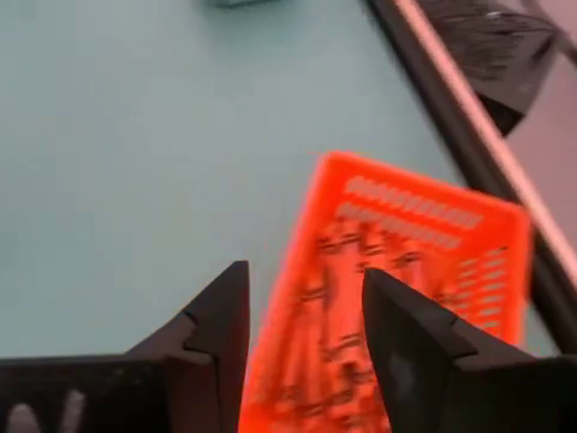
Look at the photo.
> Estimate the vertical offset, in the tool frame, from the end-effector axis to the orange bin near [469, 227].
down 2.9 cm
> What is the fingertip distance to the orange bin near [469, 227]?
roughly 15.9 cm
